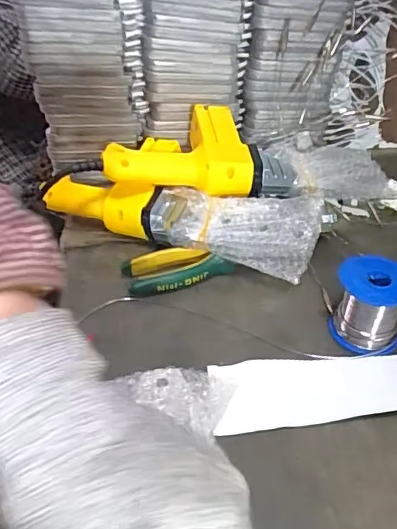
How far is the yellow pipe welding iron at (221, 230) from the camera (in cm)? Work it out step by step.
Edge pixels: (157, 196), (316, 244)
True size parallel to the image plane ≈ 18.1 cm
Apparent size = √((316 − 157)² + (244 − 196)²) = 166 px
Focal length ≈ 480 px
Depth = focal length × true size ÷ apparent size = 480 × 18.1 ÷ 166 = 52.3 cm
